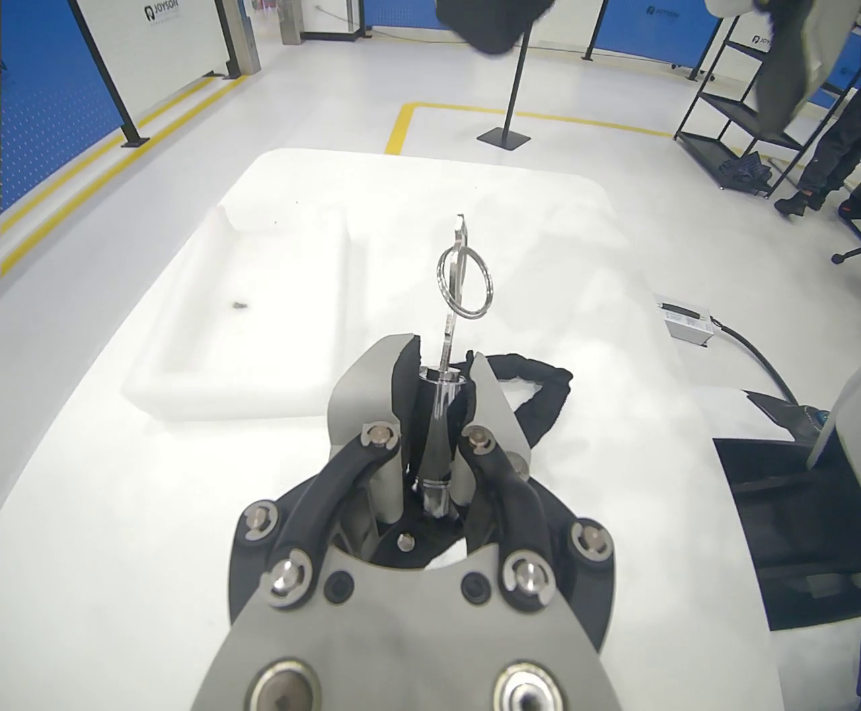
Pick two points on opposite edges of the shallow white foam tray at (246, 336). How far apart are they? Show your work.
Real size ≈ 16.4 cm
Edge pixels: (161, 312), (344, 315)
Size in the image = sqrt((344 - 161)^2 + (315 - 312)^2) = 183 px
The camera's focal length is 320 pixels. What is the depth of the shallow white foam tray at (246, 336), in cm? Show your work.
Distance from the camera = focal length * real size / size in the image = 320 * 16.4 / 183 = 28.7 cm
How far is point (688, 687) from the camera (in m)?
0.180
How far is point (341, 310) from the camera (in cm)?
31.6
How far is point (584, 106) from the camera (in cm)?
259.2
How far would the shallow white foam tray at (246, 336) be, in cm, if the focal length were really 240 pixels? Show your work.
Distance from the camera = focal length * real size / size in the image = 240 * 16.4 / 183 = 21.5 cm
